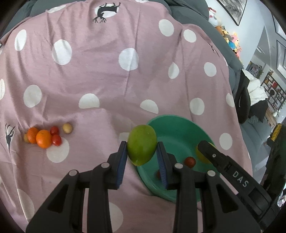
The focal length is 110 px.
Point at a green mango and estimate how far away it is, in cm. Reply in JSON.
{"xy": [141, 144], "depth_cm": 10.5}
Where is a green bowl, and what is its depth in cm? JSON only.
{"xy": [179, 124], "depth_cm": 28.0}
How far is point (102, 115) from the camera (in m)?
0.274
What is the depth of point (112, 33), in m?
0.224
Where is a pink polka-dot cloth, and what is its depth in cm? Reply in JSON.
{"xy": [107, 72], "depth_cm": 28.7}
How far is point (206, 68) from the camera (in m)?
0.391
